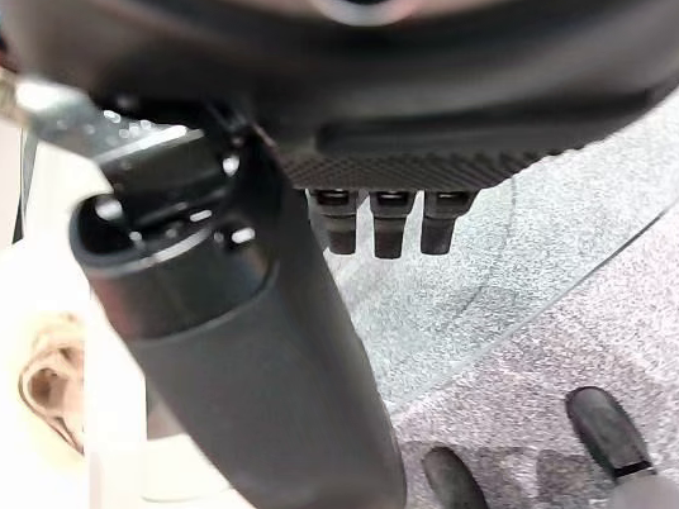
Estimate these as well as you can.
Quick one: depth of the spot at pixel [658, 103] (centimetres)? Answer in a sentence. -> Relative to the camera, the spot at pixel [658, 103] sits at a depth of 5.6 cm.
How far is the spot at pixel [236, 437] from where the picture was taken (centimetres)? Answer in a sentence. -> The z-distance from the camera to the spot at pixel [236, 437] is 8.5 cm.
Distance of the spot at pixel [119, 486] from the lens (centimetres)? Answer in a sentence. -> The z-distance from the camera to the spot at pixel [119, 486] is 41.6 cm.
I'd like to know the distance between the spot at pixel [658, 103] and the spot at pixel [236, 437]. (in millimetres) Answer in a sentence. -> The distance of the spot at pixel [658, 103] from the spot at pixel [236, 437] is about 99 mm.
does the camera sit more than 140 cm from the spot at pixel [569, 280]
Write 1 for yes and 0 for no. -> 0
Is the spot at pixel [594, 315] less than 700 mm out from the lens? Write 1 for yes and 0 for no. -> 1
